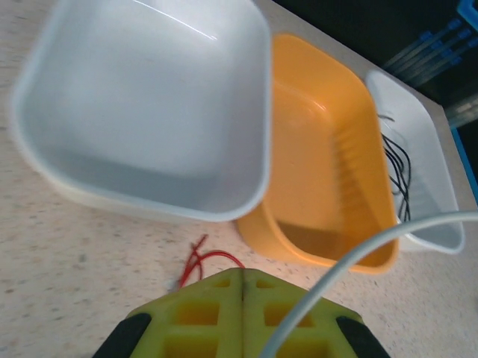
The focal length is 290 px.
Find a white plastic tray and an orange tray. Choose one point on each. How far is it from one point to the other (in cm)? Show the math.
White plastic tray: pixel (142, 98), depth ≈ 26.1 cm
Orange tray: pixel (327, 201), depth ≈ 34.0 cm
Gap across the image ≈ 21.5 cm
Depth gap = 34.0 − 26.1 = 7.9 cm
Straight-line distance = √(gap across the image² + depth gap²) = √(21.5² + 7.9²) = 22.9 cm
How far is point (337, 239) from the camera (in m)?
0.33
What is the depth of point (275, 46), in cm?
31.3
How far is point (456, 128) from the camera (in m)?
0.72
